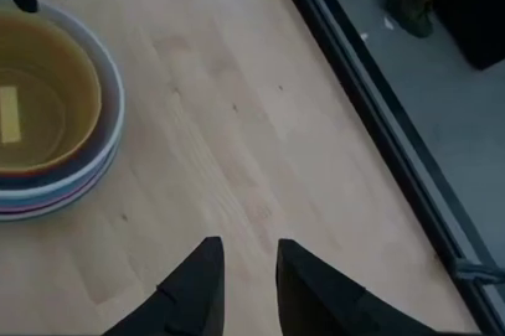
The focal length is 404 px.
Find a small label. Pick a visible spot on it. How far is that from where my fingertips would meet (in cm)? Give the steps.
Where the fingertips would meet: pixel (244, 257), depth ≈ 10.9 cm
Small label: pixel (8, 113), depth ≈ 30.8 cm
Forward = object depth - fingertip depth = 30.8 - 10.9 = 19.9 cm
Right of the fingertips ≈ -16.2 cm
Down from the fingertips ≈ -7.6 cm
Distance = √(forward² + right² + down²) = √(19.9² + (-16.2)² + (-7.6)²) = 26.8 cm
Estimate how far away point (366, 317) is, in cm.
6.3
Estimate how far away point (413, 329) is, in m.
0.06
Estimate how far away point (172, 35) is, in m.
0.45
